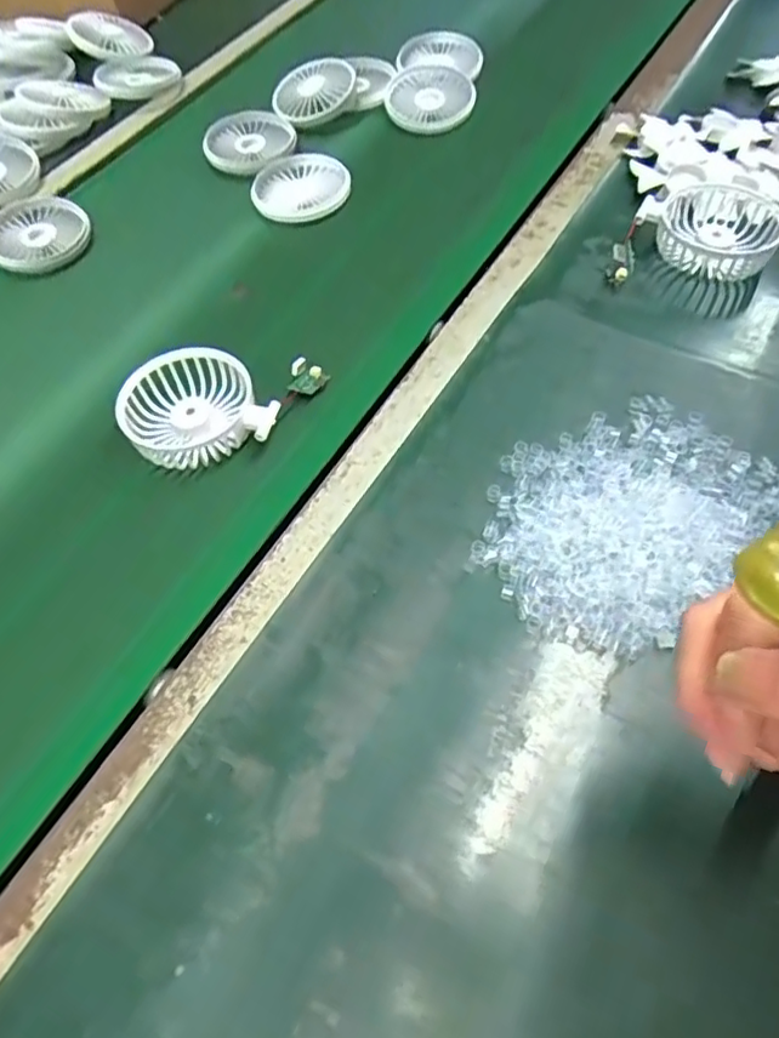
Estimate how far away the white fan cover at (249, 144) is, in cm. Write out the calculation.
Edge pixels: (202, 143), (296, 143)
True size ≈ 9.1 cm
Size in the image = 296 - 202 = 94 px
Focal length ≈ 700 px
Distance = focal length · true size / size in the image = 700 · 9.1 / 94 = 67.8 cm
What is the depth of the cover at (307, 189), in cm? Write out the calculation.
Edge pixels: (250, 188), (351, 188)
True size ≈ 9.2 cm
Size in the image = 351 - 250 = 101 px
Distance = focal length · true size / size in the image = 700 · 9.2 / 101 = 63.8 cm
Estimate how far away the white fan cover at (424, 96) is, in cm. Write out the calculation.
Edge pixels: (384, 100), (476, 100)
True size ≈ 9.3 cm
Size in the image = 476 - 384 = 92 px
Distance = focal length · true size / size in the image = 700 · 9.3 / 92 = 70.8 cm
